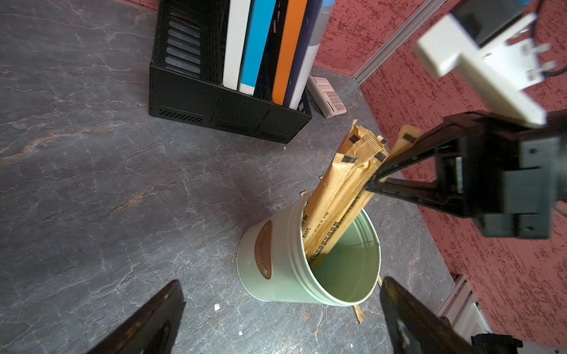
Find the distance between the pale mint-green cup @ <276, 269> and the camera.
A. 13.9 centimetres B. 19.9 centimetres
B
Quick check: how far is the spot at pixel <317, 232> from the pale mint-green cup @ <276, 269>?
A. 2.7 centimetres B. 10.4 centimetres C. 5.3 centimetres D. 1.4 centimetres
C
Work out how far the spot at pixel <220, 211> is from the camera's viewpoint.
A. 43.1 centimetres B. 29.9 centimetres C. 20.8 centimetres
B
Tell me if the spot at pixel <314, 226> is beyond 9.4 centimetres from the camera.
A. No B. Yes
B
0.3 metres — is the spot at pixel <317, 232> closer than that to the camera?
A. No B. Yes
B
